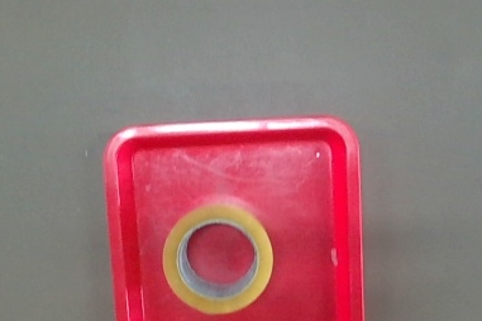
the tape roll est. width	110 mm
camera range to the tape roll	503 mm
